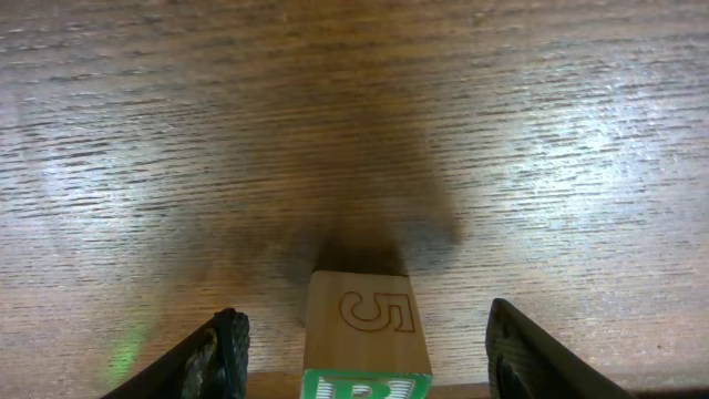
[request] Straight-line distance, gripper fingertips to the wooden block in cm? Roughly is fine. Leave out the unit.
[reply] 1
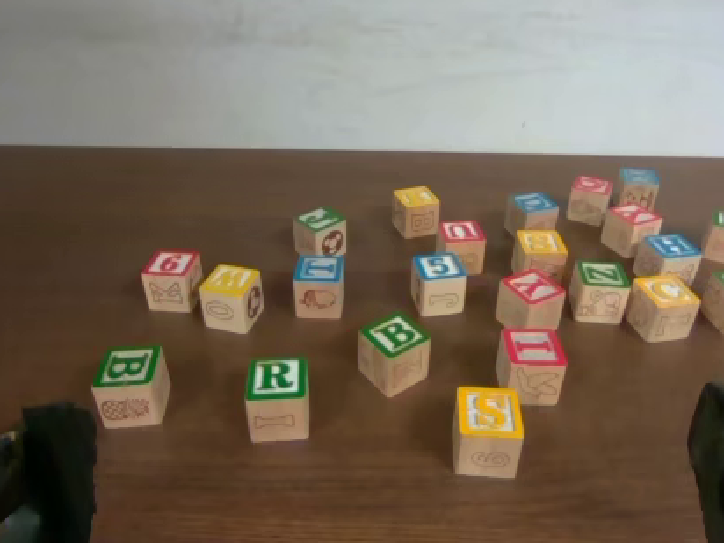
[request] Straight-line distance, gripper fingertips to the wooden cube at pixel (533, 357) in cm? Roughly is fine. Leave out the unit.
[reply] 23
